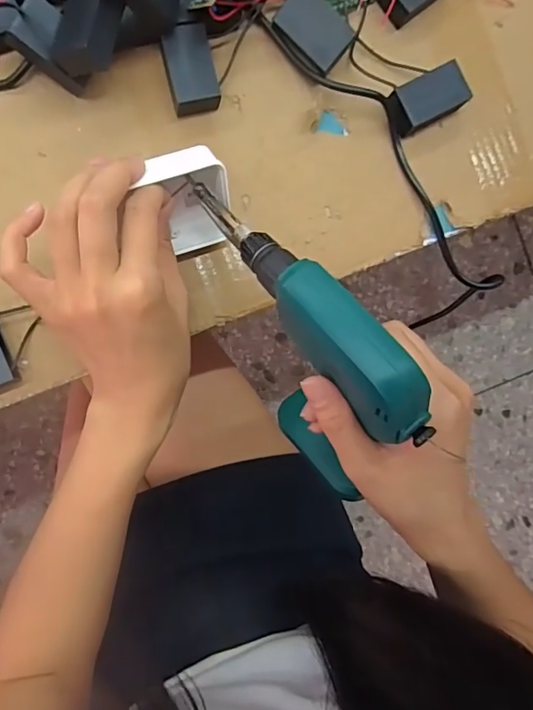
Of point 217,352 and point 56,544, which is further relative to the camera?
point 217,352

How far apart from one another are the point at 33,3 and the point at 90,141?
0.250 ft

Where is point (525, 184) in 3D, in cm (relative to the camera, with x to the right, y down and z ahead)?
(18.2, -12.2, 37.5)

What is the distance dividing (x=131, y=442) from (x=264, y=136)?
0.220 meters

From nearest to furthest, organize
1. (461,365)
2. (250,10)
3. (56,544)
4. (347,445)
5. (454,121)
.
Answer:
(347,445), (56,544), (250,10), (454,121), (461,365)

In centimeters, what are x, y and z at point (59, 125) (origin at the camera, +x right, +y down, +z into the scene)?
(-13.3, -14.6, 30.6)

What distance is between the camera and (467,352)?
1184mm

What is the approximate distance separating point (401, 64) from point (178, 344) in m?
0.247

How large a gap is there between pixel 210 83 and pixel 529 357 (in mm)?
1113

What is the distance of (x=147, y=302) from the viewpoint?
0.246 meters

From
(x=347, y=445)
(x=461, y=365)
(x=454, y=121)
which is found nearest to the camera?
(x=347, y=445)

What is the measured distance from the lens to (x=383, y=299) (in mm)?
1135

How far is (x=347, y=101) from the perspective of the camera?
347 mm

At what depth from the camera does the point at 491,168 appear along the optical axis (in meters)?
0.370

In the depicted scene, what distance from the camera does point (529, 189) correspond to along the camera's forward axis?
37.6 cm

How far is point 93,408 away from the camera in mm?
294

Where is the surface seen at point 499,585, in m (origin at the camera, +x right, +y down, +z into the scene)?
(0.143, 0.144, 0.320)

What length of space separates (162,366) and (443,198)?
0.233 metres

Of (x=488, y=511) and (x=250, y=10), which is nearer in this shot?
(x=250, y=10)

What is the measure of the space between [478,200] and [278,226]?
14.5 centimetres

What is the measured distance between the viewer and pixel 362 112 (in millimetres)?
348

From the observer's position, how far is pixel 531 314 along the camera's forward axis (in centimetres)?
120.9
